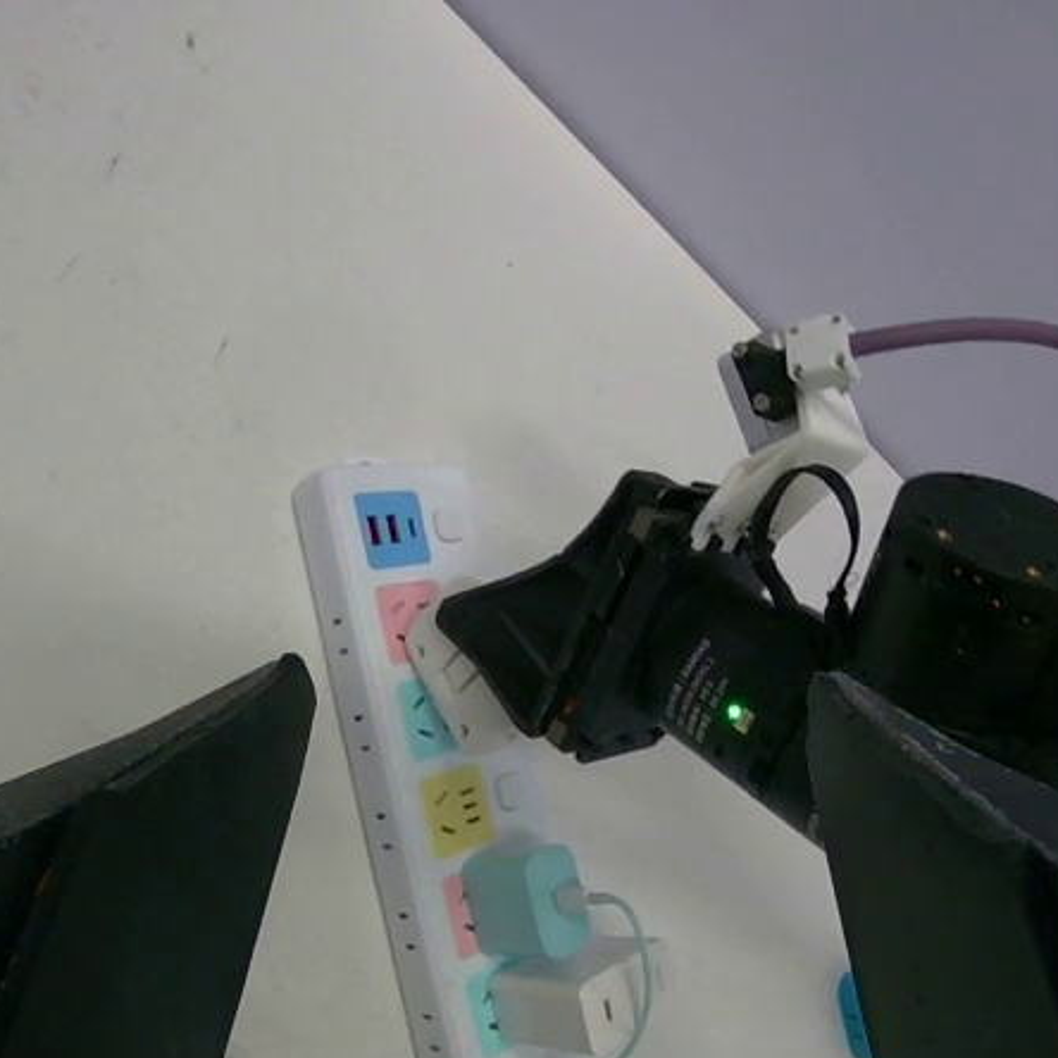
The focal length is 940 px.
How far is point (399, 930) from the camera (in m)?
0.390
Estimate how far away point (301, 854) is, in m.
0.377
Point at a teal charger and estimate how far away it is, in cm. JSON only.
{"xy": [513, 887], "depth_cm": 38.0}
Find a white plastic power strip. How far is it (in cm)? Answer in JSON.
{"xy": [387, 530], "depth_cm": 40.9}
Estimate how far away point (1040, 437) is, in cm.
81.4
